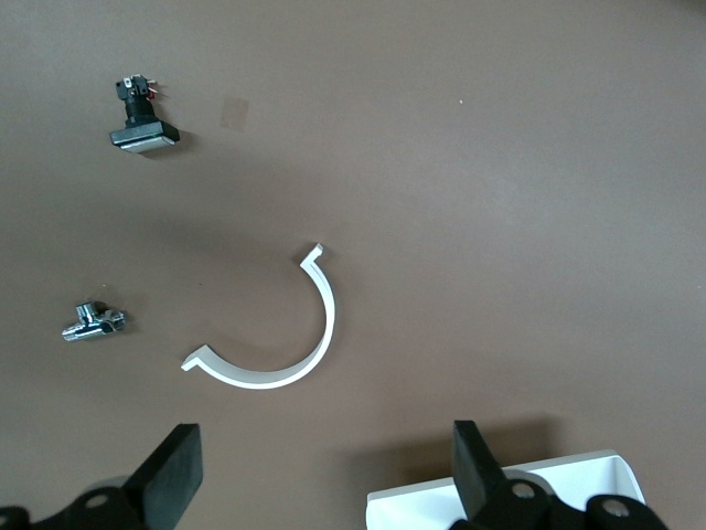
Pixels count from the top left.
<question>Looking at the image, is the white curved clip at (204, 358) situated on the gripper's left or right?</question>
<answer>Left.</answer>
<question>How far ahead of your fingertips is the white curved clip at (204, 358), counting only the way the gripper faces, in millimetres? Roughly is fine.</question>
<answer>281 millimeters.</answer>
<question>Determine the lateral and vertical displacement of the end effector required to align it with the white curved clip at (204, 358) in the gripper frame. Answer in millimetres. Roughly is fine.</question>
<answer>150 millimeters left; 56 millimeters down.</answer>
